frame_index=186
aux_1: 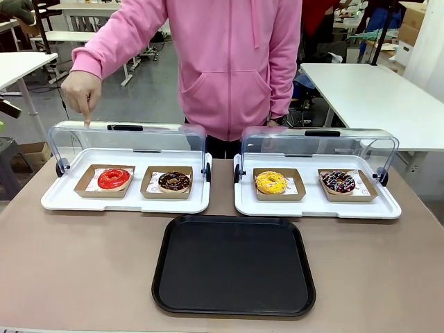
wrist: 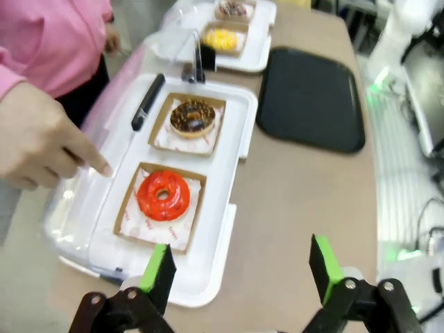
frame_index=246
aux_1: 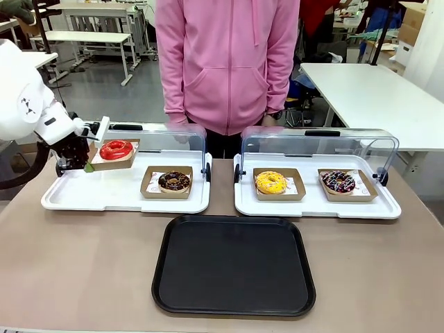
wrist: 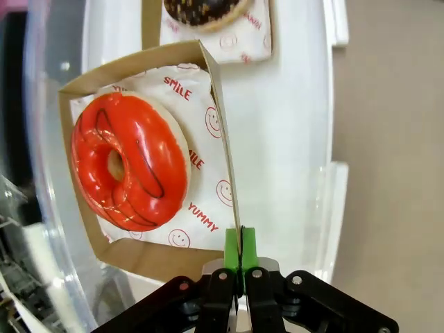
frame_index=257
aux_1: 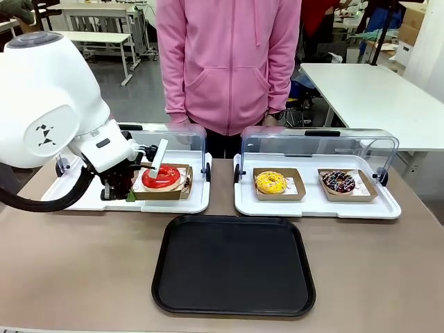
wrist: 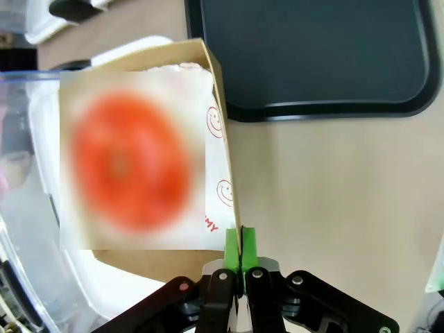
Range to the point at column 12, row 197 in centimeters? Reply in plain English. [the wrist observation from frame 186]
The camera is 128.6 centimetres from the point at column 12, row 197.

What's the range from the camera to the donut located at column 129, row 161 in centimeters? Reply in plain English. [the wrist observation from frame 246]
The camera is 12.8 centimetres from the donut located at column 129, row 161.

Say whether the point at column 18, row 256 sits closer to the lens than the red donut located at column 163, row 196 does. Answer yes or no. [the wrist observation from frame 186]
No

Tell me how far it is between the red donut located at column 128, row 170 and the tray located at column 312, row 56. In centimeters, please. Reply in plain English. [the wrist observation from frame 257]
They're about 20.0 centimetres apart.

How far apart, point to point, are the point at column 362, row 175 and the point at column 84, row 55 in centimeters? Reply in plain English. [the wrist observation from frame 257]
My estimate is 39.1 centimetres.

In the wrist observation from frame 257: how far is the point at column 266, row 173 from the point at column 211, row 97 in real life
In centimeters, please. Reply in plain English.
Looks like 14.4 centimetres.

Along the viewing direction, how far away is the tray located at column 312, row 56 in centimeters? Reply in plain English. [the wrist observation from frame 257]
Depth: 22.2 centimetres.

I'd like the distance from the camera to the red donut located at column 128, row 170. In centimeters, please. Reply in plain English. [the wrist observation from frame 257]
I'd estimate 15.7 centimetres.

